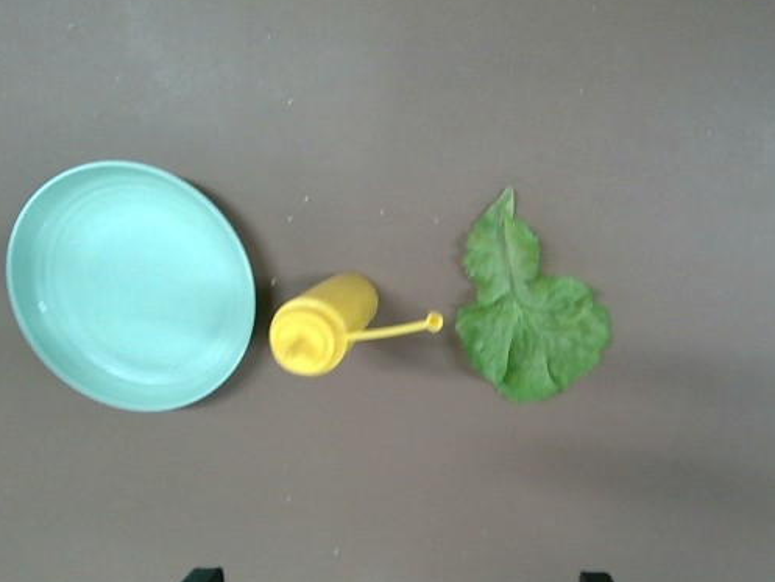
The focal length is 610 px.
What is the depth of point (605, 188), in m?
0.466
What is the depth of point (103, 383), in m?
0.505
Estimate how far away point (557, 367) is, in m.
0.501
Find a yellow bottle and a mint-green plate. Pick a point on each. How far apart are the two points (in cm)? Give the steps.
Yellow bottle: at (312, 331), depth ~ 34.9 cm
Mint-green plate: at (128, 273), depth ~ 49.1 cm
Offset across the image ~ 19.1 cm
Depth offset = 49.1 - 34.9 = 14.2 cm
Straight-line distance = sqrt(offset across the image**2 + depth offset**2) = sqrt(19.1**2 + 14.2**2) = 23.8 cm
